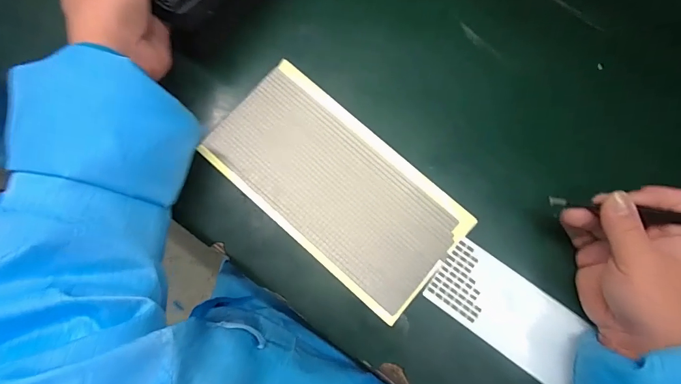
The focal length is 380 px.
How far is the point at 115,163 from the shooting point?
24.6 cm

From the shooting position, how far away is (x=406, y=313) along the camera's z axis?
32.3 centimetres

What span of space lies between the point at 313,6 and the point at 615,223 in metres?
0.340

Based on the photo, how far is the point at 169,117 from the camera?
27.4 cm

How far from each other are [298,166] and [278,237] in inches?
2.63

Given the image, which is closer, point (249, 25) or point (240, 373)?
point (240, 373)

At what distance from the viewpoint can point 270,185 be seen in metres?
0.340

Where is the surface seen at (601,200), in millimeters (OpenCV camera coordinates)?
(191, 6, 275)

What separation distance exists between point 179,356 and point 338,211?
17.1 centimetres

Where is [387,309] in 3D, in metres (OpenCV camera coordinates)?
(0.040, 0.100, 0.322)

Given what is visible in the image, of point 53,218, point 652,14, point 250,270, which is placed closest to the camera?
point 53,218

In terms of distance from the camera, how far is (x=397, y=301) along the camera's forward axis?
324 millimetres

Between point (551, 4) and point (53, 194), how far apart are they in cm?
44.5

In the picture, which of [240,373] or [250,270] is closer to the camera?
[240,373]

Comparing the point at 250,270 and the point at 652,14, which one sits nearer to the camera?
the point at 250,270

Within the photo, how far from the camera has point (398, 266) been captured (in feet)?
1.084

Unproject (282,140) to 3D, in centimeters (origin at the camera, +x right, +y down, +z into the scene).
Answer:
(-5.4, -4.7, 34.9)

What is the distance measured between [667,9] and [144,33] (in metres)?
0.555

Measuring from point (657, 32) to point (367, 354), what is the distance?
0.490 m

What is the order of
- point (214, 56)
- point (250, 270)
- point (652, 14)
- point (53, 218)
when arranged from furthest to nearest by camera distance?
point (652, 14) > point (214, 56) > point (250, 270) > point (53, 218)

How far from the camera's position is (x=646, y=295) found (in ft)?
0.834

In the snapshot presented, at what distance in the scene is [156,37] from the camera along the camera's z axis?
31.2 cm

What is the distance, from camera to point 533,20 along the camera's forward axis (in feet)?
1.235
